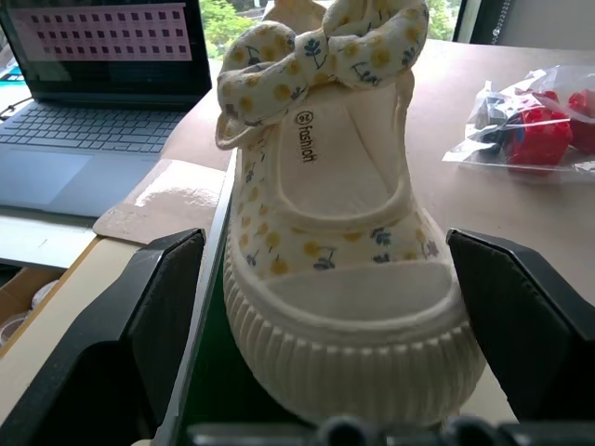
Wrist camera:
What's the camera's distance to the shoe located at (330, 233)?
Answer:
9.7 centimeters
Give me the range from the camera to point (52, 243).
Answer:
34.3 centimeters
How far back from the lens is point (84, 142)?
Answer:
47.3 centimeters
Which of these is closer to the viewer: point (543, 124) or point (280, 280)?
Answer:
Point (280, 280)
